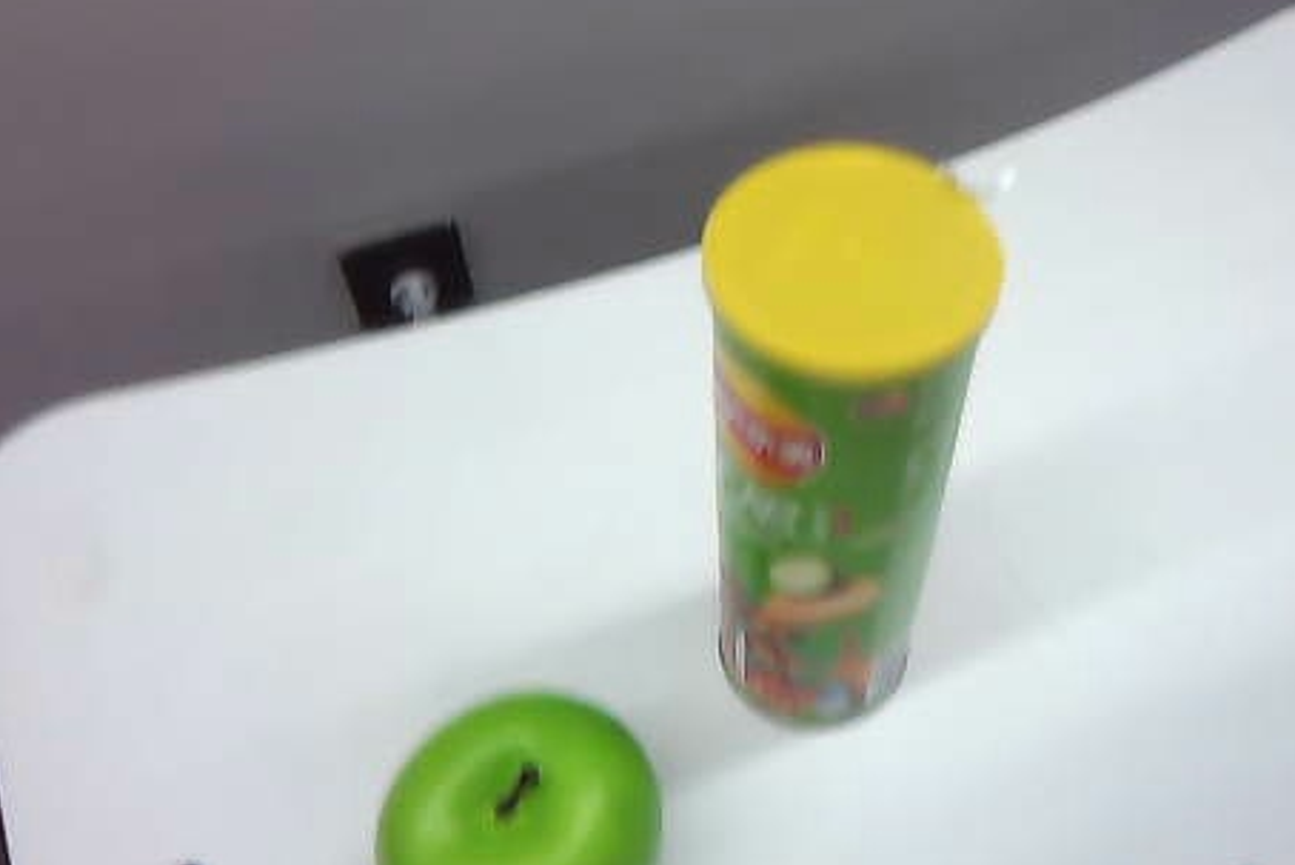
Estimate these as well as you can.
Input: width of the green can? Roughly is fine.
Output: around 6 cm
